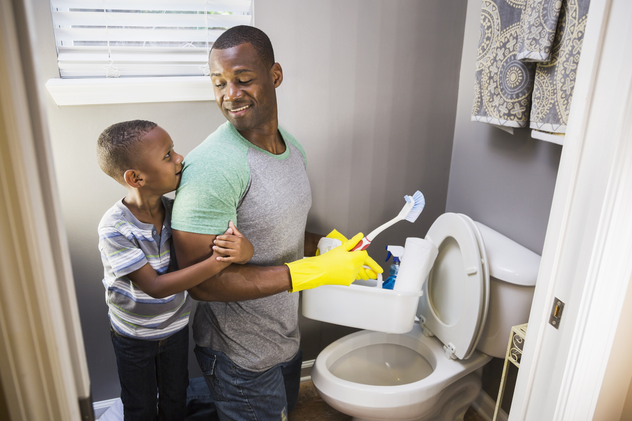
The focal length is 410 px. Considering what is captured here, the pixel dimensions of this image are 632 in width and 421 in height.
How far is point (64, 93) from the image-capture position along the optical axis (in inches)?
45.4

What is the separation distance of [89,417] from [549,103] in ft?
3.63

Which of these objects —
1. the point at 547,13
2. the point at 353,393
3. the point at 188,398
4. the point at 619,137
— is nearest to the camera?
the point at 619,137

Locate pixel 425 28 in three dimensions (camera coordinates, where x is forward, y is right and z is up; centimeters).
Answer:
(142, 38, 62)

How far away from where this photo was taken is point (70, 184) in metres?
1.26

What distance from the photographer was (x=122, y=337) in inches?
42.5

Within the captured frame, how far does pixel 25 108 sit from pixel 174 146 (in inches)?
38.5

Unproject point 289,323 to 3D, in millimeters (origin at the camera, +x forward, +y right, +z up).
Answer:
(1171, -76, -323)

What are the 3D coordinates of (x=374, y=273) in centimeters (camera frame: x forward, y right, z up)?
(127, 18, -19)

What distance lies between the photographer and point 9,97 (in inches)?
13.8

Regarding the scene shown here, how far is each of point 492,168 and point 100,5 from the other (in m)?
1.31

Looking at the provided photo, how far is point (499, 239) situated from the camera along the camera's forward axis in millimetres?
1273

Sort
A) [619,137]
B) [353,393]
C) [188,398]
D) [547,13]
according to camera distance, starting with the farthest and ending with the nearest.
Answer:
1. [188,398]
2. [353,393]
3. [547,13]
4. [619,137]

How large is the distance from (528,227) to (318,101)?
78 cm

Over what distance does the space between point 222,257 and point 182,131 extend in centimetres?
60

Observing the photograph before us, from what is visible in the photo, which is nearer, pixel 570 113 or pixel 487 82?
pixel 570 113

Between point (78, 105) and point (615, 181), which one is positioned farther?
point (78, 105)

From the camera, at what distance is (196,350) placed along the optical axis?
114 centimetres

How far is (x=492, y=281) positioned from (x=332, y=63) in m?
0.84

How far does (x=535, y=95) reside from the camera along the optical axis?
3.46ft

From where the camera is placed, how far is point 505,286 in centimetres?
115

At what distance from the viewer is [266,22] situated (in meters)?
1.27

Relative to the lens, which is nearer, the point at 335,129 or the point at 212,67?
the point at 212,67
